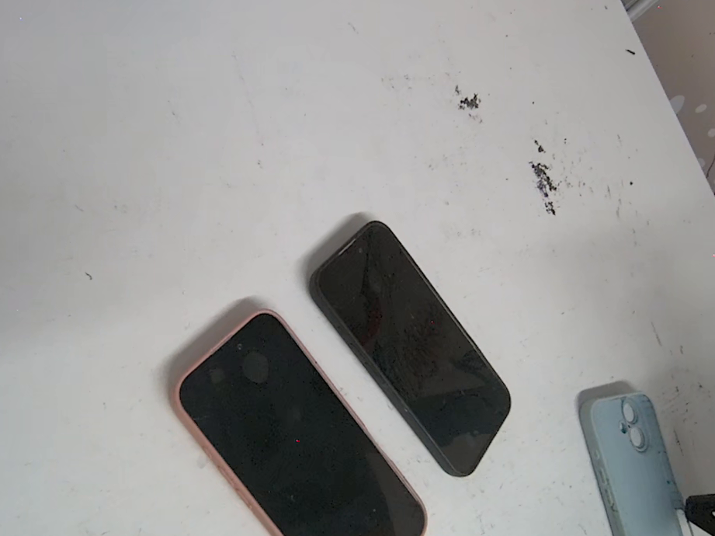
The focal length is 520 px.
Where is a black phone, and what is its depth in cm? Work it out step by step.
Location: (376, 294)
Endpoints: (340, 248), (489, 445)
Size in the image = sqrt((489 - 340)^2 + (445 - 248)^2) = 247 px
Real size: about 14.9 cm
Distance = focal length * real size / size in the image = 520 * 14.9 / 247 = 31.4 cm
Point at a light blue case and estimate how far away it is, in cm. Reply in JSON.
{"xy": [619, 420], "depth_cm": 40.3}
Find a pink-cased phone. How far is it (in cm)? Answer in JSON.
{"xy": [256, 314], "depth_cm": 28.1}
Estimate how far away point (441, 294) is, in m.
0.360
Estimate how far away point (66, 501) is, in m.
0.228
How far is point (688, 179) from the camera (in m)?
0.567
